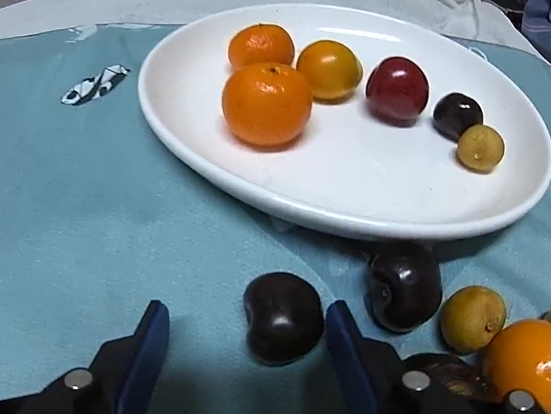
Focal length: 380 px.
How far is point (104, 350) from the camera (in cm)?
8.9
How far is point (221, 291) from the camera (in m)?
0.141
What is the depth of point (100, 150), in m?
0.196
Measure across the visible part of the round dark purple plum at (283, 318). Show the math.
Actual span ≈ 3.1 cm
Endpoints: (280, 272), (287, 364)
Apparent span = sqrt((287 - 280)^2 + (364 - 272)^2) = 92 px
